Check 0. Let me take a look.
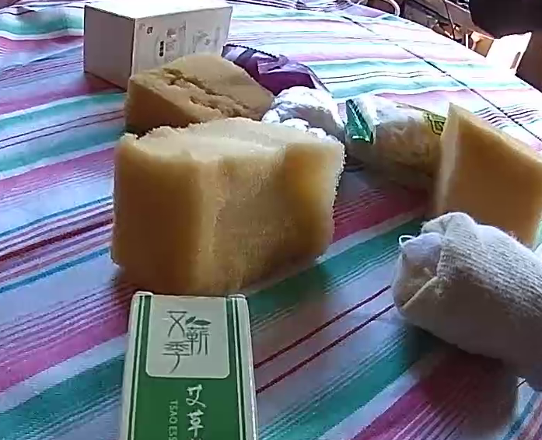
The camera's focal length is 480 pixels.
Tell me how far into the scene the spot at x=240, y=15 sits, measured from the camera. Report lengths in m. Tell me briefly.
That's 0.499m.
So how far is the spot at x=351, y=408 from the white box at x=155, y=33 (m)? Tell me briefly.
My estimate is 0.253m.
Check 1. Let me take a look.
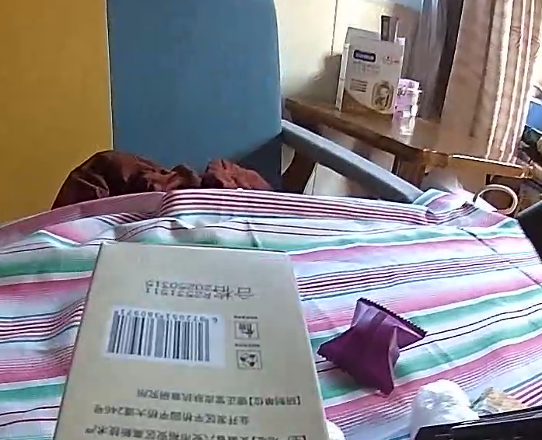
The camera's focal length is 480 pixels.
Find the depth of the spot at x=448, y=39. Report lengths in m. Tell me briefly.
1.532m from the camera.
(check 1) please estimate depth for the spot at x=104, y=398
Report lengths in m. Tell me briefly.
I'd say 0.085m.
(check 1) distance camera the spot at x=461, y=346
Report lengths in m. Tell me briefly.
Estimated at 0.370m.
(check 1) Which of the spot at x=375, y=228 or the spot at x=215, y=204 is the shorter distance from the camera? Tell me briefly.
The spot at x=215, y=204 is closer.
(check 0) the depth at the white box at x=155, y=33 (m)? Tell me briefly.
0.290m, roughly.
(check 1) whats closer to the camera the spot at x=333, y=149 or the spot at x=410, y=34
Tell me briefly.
The spot at x=333, y=149, by the look of it.
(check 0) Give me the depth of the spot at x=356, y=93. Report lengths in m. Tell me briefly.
Somewhere near 0.385m.
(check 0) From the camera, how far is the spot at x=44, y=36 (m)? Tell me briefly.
It's roughly 0.345m from the lens.
